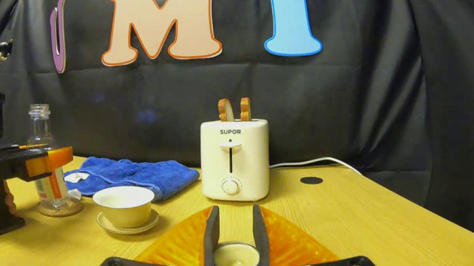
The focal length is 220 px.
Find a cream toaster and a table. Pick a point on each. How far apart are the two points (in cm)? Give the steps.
Cream toaster: at (235, 159), depth ≈ 37.6 cm
Table: at (384, 235), depth ≈ 20.6 cm
Gap across the image ≈ 22.5 cm
Depth gap = 37.6 - 20.6 = 17.0 cm
Straight-line distance = √(gap across the image² + depth gap²) = √(22.5² + 17.0²) = 28.2 cm
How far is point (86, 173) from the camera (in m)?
0.456
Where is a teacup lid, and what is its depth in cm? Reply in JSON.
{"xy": [235, 258], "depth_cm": 9.8}
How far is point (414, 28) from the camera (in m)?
0.495
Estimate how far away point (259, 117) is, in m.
0.608
